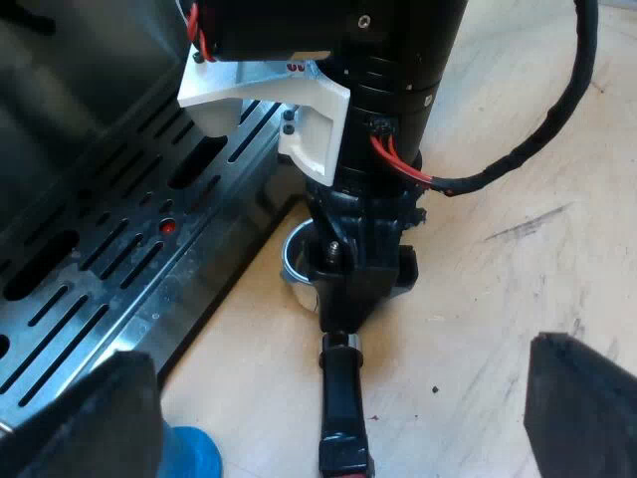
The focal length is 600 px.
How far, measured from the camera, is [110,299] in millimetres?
342

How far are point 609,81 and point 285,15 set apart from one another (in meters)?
0.374

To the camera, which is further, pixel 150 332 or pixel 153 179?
pixel 153 179

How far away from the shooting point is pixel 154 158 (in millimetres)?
411

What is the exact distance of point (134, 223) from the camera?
376 mm

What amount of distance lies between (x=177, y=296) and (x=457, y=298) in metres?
0.173

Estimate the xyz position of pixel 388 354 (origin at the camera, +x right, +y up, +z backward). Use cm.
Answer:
(3.8, -6.1, -36.6)

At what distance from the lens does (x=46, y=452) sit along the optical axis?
0.081 meters

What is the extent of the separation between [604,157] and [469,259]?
0.138 meters

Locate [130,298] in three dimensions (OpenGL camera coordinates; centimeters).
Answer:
(-11.0, -2.5, -34.2)

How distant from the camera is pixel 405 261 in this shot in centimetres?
30.3

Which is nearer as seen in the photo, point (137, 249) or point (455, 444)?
point (455, 444)

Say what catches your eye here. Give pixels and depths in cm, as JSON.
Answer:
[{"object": "dark handle", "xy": [344, 443], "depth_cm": 30.5}, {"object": "blue tamper", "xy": [194, 453], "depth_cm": 32.2}, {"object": "espresso machine", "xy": [60, 100], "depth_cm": 39.0}, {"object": "slotted steel drip tray", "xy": [109, 289], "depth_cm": 34.6}, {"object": "plain light wooden desk", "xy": [498, 300], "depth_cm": 38.2}]

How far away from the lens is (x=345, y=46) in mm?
238

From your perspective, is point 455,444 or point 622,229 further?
point 622,229

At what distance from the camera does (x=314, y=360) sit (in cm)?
36.8

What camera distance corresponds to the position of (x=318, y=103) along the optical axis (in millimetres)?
261

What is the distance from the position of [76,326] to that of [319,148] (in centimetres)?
17.0
